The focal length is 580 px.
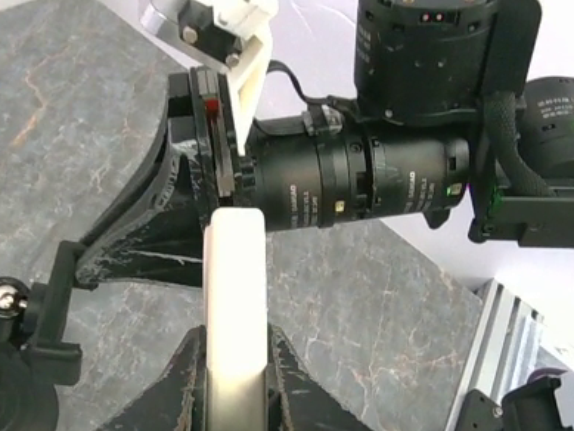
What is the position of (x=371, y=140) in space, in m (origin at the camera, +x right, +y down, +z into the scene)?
(0.039, -0.034, 0.277)

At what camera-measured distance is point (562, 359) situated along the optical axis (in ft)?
2.56

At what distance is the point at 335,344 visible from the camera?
0.61m

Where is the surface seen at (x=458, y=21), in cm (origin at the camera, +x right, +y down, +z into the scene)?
(6.3, -7.2, 22.7)

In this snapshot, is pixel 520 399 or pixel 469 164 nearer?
pixel 469 164

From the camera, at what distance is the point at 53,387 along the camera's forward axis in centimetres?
43.0

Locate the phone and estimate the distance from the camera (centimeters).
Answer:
(239,288), 11.6 centimeters

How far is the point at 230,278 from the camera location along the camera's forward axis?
11.7cm

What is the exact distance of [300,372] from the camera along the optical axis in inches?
4.29

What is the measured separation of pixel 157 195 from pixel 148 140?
0.42 meters

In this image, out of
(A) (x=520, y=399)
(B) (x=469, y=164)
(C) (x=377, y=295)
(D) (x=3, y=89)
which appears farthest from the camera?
(C) (x=377, y=295)

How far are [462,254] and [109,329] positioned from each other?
1.646 ft

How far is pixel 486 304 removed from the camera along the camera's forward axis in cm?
77.9

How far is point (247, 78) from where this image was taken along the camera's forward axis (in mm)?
240

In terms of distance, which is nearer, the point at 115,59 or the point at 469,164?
the point at 469,164

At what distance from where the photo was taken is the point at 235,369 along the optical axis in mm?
108

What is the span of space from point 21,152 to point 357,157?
16.76 inches

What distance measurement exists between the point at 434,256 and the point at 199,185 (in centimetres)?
60.8
